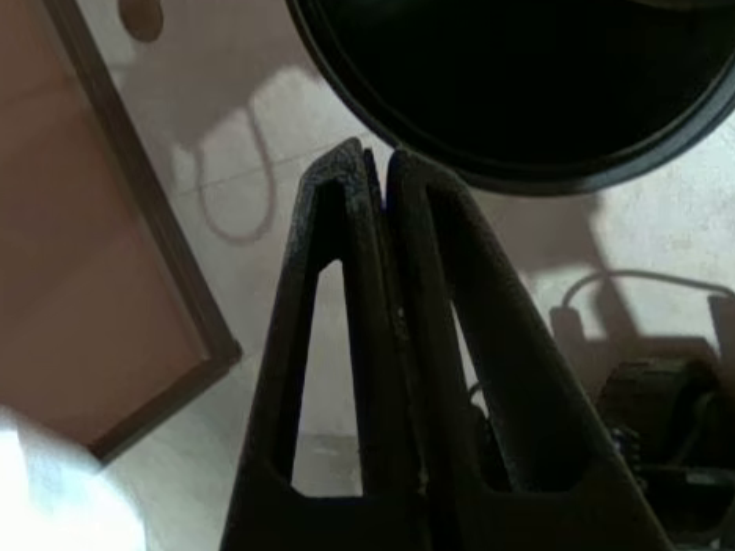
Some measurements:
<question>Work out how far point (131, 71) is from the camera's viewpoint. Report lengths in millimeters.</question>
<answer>1004 mm.</answer>
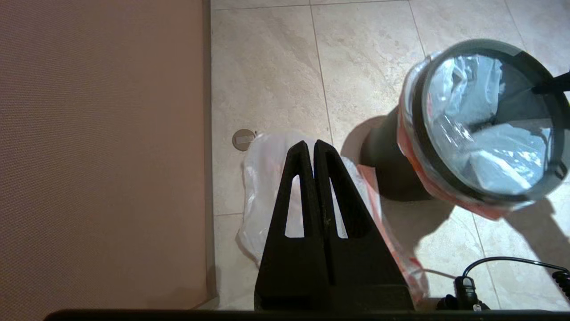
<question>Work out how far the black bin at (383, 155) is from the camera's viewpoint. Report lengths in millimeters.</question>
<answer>609 mm.</answer>
